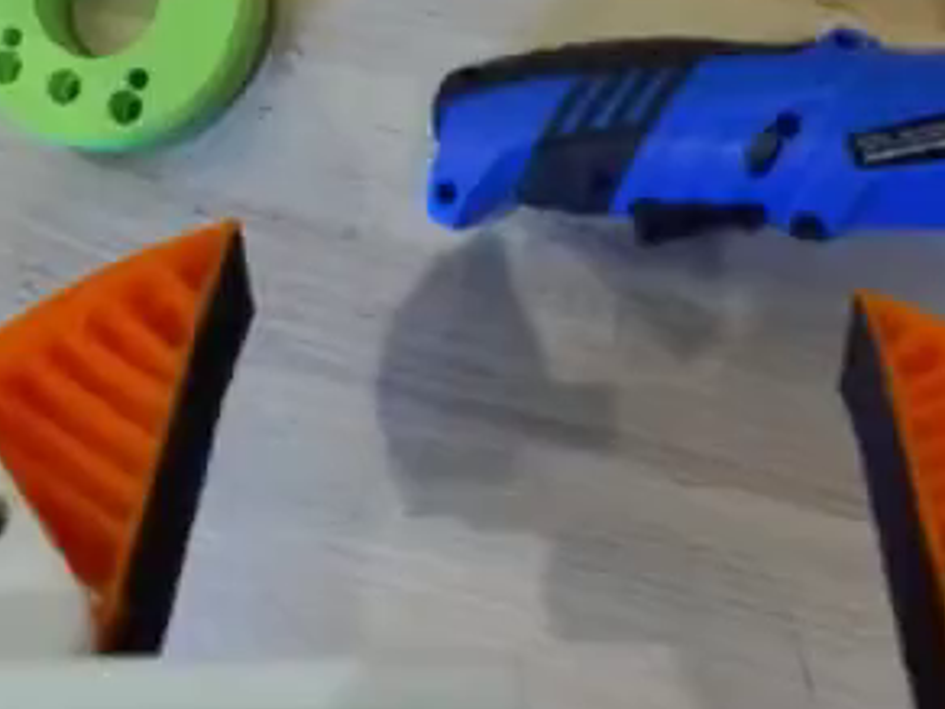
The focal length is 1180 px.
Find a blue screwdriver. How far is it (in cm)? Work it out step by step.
Position in the image: (833, 137)
Edges: (879, 42), (882, 227)
Size in the image = √((882 - 879)² + (227 - 42)²) = 185 px
Real size ≈ 4.7 cm
Depth = focal length · real size / size in the image = 1180 · 4.7 / 185 = 30.0 cm
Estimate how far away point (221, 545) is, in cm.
34.3
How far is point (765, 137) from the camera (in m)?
0.289
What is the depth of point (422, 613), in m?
0.335
